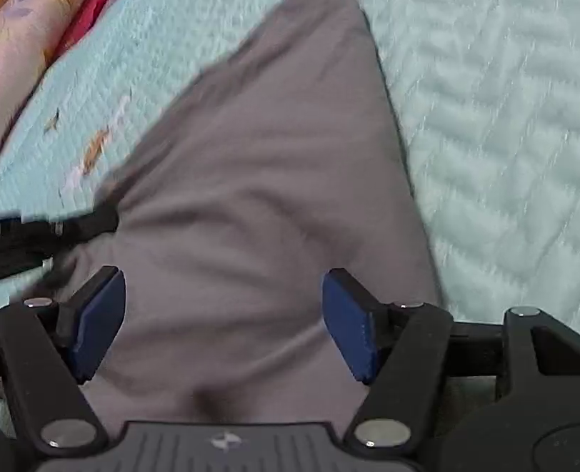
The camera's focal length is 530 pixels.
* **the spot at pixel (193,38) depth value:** 50.5 cm
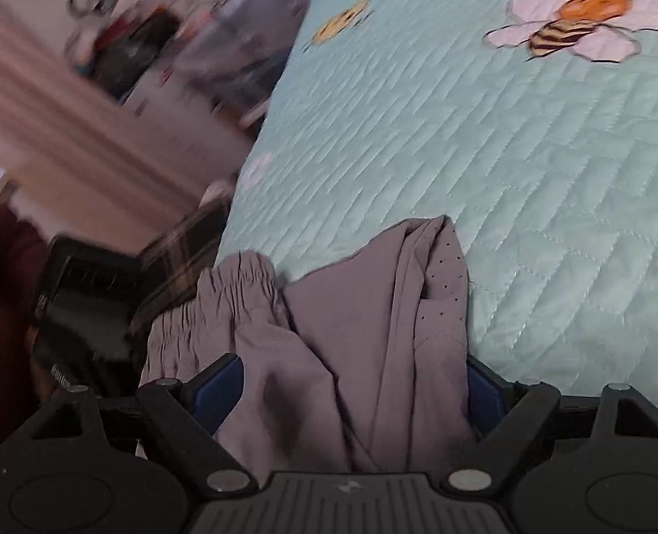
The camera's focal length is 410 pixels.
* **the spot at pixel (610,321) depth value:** 11.1 cm
